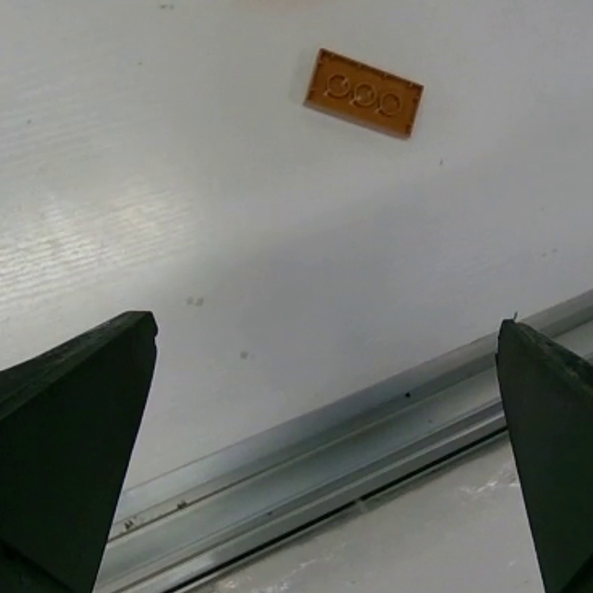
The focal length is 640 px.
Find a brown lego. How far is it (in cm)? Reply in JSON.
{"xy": [350, 89], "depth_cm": 36.0}
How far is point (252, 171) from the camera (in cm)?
35.3
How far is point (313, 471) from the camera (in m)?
0.367
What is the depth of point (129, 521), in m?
0.343
